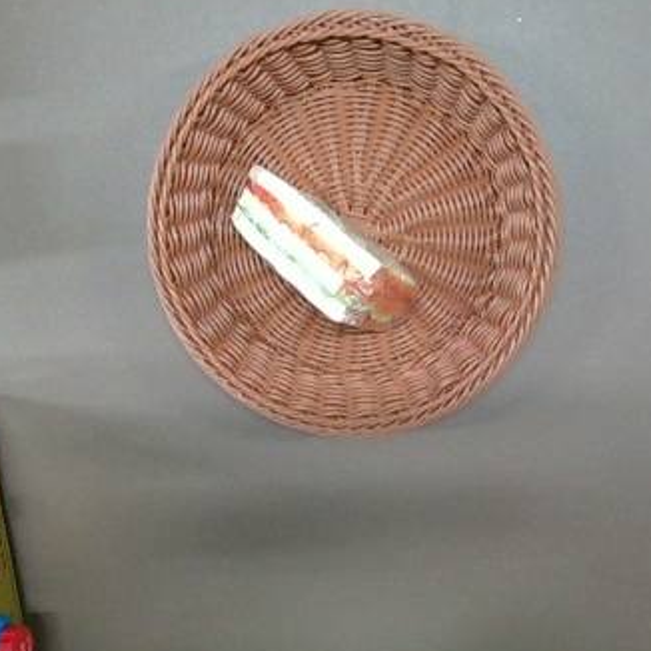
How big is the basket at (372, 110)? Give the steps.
Real span ≈ 29.1 cm
Opposite edges: (352, 10), (352, 434)
Span in the image = 434 - 10 = 424 px
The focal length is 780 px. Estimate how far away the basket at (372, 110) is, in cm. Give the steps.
Distance from the camera = focal length * real span / span in the image = 780 * 29.1 / 424 = 53.5 cm
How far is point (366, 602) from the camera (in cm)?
69.4
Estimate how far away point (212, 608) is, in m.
0.70
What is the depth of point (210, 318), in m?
0.59
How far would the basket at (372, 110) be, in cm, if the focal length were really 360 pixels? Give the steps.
Distance from the camera = focal length * real span / span in the image = 360 * 29.1 / 424 = 24.7 cm
